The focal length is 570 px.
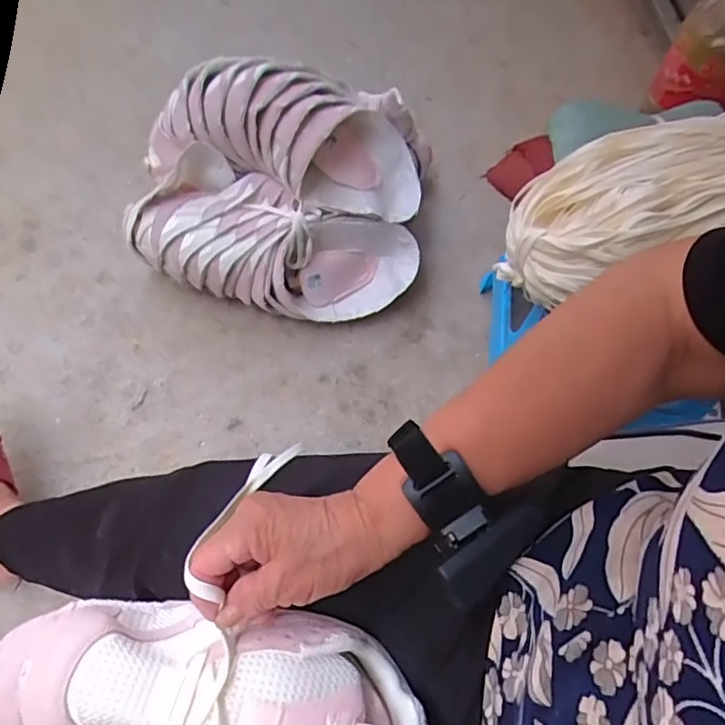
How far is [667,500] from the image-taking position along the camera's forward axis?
312mm

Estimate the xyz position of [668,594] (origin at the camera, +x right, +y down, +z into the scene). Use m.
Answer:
(0.120, 0.091, 0.222)

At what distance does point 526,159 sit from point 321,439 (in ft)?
1.566

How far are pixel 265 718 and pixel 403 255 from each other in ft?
2.291

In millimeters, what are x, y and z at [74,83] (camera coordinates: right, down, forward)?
(-626, -607, 1234)

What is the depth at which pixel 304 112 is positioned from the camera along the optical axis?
78.1 cm

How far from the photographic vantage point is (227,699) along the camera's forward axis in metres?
0.308

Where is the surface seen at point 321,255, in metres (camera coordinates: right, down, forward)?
(-0.062, -0.162, 0.854)

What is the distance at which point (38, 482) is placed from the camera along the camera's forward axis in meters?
0.745

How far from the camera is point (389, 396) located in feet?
2.765

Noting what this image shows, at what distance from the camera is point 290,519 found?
309mm

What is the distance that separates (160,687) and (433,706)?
0.171 metres

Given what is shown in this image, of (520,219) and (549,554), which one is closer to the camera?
(549,554)

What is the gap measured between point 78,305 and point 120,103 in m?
0.505

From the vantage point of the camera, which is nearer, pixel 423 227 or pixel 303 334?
pixel 303 334

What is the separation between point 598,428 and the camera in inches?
12.03

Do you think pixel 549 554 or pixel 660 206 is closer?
pixel 549 554

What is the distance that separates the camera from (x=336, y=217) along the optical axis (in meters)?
0.833

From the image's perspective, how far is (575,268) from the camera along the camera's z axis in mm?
562

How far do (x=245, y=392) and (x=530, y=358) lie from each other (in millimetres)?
594

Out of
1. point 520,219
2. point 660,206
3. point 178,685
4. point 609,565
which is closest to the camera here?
point 609,565

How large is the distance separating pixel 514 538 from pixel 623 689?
9.3 centimetres

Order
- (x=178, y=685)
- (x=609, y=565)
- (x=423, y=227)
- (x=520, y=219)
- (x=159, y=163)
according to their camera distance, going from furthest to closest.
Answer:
(x=423, y=227)
(x=159, y=163)
(x=520, y=219)
(x=178, y=685)
(x=609, y=565)
